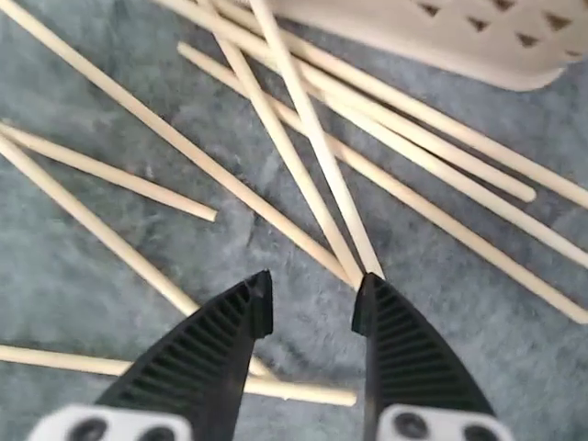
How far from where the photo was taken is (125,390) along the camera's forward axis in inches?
3.26

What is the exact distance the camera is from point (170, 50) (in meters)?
0.16

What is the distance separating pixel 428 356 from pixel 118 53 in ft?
0.50

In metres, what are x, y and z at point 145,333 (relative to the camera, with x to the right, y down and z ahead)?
(-0.063, 0.045, 0.168)

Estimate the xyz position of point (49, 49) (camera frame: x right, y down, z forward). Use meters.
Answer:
(-0.098, -0.066, 0.160)

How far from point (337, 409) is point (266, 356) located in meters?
0.04

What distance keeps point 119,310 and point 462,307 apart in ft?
0.45

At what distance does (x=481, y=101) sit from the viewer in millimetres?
159

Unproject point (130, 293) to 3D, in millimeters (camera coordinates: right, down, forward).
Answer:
(-69, 29, 166)

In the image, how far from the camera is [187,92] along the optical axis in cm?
16.0

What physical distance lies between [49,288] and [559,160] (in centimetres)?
20.7

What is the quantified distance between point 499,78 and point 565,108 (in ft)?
0.10

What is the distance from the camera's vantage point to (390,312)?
110mm

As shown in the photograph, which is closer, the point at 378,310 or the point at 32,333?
the point at 378,310

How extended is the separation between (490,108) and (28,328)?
203 millimetres

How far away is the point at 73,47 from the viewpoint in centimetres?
16.0

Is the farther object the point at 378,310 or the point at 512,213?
the point at 512,213

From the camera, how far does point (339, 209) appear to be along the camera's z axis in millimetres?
163

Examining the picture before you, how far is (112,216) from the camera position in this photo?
163mm

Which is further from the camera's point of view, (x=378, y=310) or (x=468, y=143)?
(x=468, y=143)

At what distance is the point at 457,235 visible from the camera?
0.530 ft
